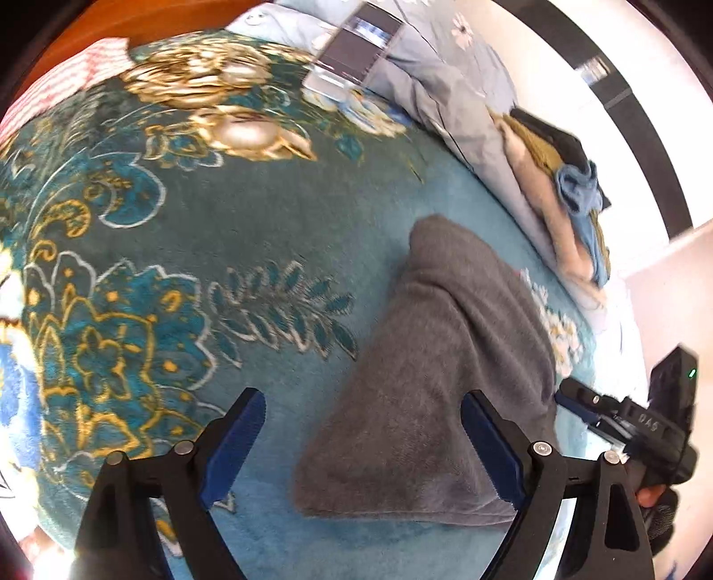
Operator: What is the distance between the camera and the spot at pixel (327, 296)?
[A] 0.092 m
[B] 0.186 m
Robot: B
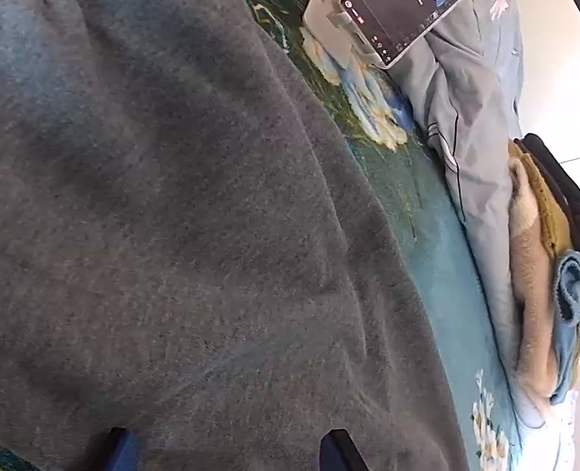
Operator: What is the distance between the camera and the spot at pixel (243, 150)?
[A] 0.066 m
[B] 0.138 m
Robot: B
